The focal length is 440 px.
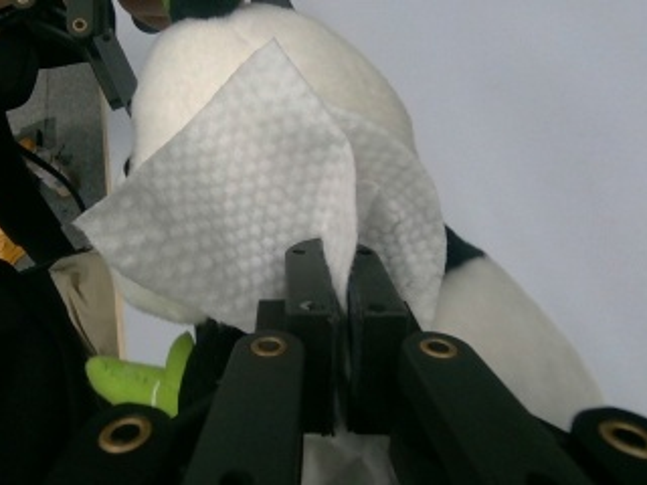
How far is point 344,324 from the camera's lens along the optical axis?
88 millimetres

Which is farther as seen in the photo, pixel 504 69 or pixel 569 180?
pixel 504 69

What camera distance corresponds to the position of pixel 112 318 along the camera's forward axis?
0.358 meters

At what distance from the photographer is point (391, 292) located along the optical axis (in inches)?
3.33

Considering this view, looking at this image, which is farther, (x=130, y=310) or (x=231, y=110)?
(x=130, y=310)

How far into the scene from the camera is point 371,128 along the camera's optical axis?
0.115 metres

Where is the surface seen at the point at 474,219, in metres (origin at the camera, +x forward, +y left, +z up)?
(0.275, -0.090, 0.014)

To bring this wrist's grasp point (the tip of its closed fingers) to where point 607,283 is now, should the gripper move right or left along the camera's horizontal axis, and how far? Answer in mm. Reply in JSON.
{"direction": "right", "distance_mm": 152}

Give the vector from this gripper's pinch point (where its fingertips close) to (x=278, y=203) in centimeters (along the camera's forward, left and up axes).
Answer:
(0.5, 1.1, 1.7)

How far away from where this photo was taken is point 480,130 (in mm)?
308

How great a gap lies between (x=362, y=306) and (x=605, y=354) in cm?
20.6

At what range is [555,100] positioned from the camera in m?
0.314

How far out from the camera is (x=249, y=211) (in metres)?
0.118

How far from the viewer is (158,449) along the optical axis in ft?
0.166

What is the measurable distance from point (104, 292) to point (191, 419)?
0.353 meters

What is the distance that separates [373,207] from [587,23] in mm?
328

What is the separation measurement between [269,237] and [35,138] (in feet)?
4.965

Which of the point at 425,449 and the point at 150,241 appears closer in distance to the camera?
the point at 425,449

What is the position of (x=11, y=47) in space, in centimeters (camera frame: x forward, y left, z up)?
(35.2, 26.8, 16.8)

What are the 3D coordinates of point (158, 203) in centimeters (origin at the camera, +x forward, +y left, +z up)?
(11.2, 4.3, 1.0)

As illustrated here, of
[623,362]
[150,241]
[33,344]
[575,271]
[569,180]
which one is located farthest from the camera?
[33,344]

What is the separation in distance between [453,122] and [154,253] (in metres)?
0.258

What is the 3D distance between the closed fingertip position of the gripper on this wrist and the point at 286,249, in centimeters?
1.2

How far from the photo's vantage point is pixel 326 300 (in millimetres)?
81

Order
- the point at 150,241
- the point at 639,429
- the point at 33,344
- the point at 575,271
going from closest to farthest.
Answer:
the point at 639,429 < the point at 150,241 < the point at 575,271 < the point at 33,344

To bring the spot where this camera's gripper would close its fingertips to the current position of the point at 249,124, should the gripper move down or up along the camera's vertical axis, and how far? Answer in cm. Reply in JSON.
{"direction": "up", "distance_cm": 3.8}

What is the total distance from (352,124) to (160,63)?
0.091 metres
